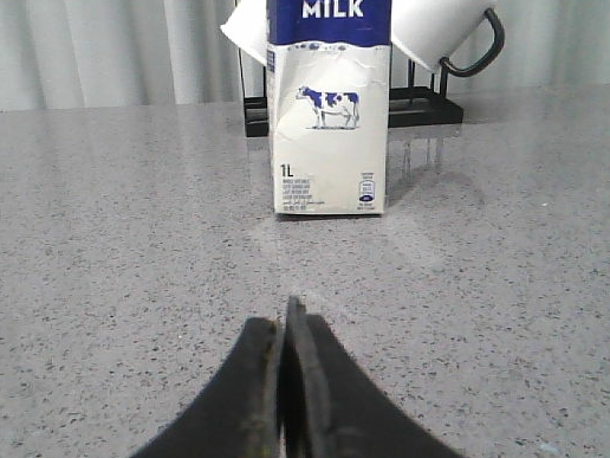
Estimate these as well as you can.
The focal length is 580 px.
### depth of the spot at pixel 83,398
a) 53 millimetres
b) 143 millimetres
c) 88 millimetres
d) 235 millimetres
d

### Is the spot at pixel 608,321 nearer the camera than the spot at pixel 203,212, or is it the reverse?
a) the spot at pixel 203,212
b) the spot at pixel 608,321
b

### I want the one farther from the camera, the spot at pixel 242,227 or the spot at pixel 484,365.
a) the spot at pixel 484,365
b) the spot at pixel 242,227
b

